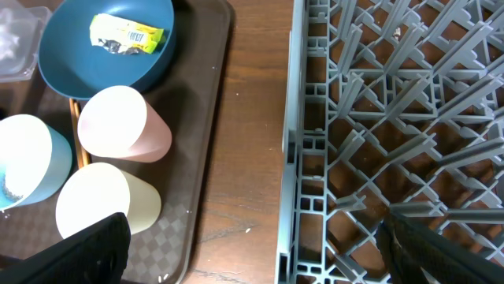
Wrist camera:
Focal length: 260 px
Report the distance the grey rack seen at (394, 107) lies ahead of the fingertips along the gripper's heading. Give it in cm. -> 18.5 cm in the pointing direction.
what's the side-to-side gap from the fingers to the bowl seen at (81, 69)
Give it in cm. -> Close to 25.4 cm left.
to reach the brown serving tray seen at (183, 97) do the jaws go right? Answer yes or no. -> No.
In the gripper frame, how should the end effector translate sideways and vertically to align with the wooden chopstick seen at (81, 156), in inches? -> You'd move 9.1 in left and 3.6 in down.
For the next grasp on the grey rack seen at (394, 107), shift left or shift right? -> For the grey rack seen at (394, 107), it's right.
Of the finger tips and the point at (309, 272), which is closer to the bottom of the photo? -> The point at (309, 272) is closer to the bottom edge than the finger tips.
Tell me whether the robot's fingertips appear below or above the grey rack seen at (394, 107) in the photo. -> In the photo, the robot's fingertips are below the grey rack seen at (394, 107).
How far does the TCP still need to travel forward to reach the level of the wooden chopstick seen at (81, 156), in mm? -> Roughly 231 mm.
